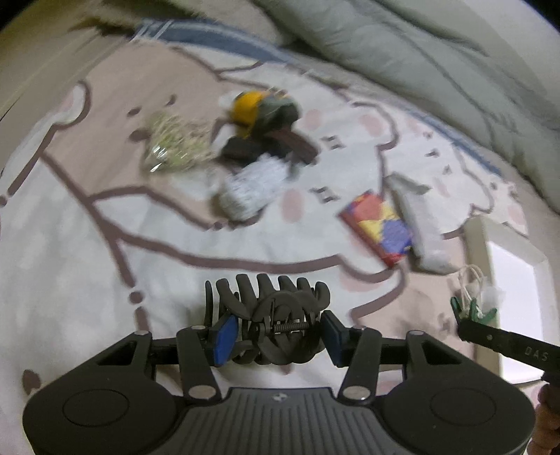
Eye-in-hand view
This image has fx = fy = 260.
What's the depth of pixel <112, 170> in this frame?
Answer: 9 inches
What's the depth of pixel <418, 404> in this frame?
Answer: 2 inches
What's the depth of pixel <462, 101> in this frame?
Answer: 20 inches
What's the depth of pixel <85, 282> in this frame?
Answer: 7 inches
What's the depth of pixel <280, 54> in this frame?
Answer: 16 inches
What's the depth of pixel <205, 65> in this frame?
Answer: 14 inches
